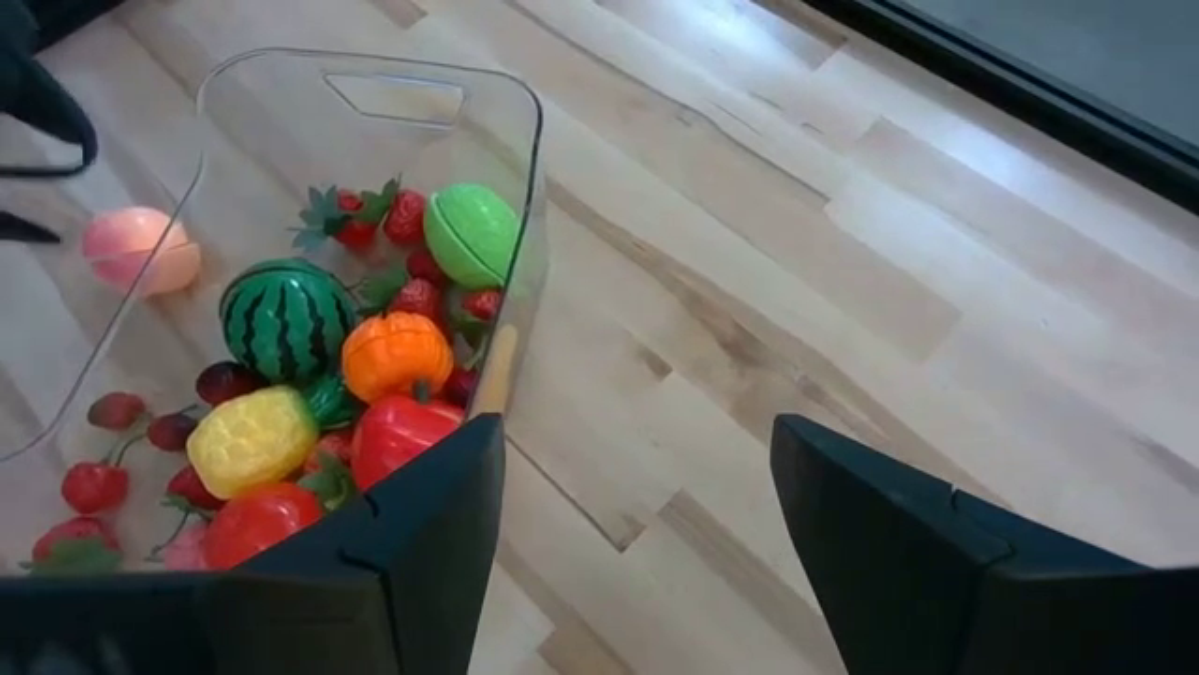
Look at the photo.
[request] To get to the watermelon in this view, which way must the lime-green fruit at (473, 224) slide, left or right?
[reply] left
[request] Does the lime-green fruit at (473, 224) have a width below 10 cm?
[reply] yes
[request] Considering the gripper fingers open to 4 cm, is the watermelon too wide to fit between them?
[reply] yes
